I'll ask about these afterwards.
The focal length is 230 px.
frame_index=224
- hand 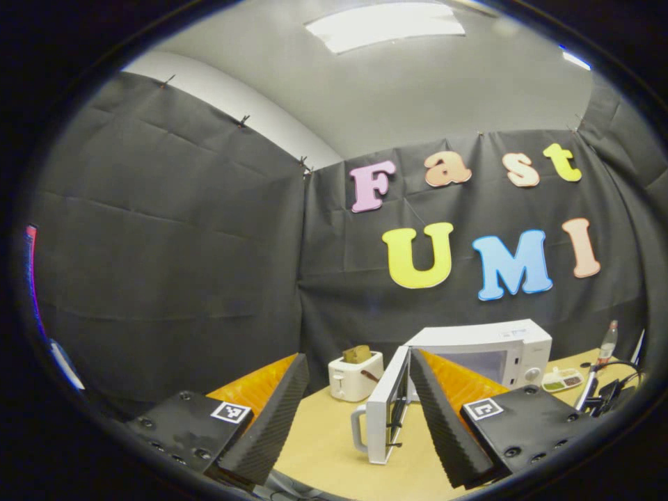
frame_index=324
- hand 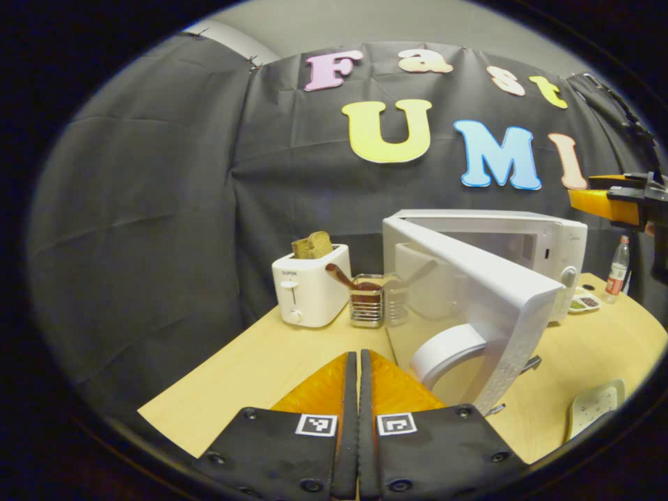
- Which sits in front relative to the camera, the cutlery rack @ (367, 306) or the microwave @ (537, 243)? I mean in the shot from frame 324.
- The microwave
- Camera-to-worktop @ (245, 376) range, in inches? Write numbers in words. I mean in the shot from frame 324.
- Thirteen inches
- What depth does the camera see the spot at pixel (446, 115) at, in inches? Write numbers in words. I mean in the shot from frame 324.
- Twenty-four inches
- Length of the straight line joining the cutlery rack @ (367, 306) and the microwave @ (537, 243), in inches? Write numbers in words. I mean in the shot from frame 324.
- Sixteen inches
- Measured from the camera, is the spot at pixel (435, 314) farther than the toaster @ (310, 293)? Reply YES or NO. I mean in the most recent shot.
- NO
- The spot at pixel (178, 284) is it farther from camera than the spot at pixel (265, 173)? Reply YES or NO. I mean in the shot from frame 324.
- NO
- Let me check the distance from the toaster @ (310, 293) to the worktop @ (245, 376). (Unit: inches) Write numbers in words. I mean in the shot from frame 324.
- Nine inches
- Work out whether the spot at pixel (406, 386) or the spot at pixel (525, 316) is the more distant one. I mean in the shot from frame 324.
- The spot at pixel (406, 386)
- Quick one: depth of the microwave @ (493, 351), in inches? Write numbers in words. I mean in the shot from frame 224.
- Sixteen inches
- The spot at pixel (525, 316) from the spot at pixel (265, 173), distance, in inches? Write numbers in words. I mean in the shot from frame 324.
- Thirty-six inches
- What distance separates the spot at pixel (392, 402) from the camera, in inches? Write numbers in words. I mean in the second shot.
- Three inches
